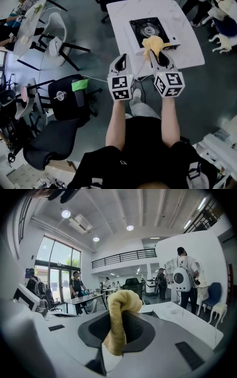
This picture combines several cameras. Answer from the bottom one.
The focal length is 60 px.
**Question:** Depth-wise, point [102, 243] or the cloth near [119, 316]: which comes first?
**Answer:** cloth near [119, 316]

**Question:** Any idea how far the cloth near [119, 316] is from point [133, 260], in feet? Leave out the unit.
**Answer:** 15.3

**Question:** Compute the depth of point [139, 252] in camera coordinates. Report lengths in feet. Leave out the unit.
**Answer:** 13.6

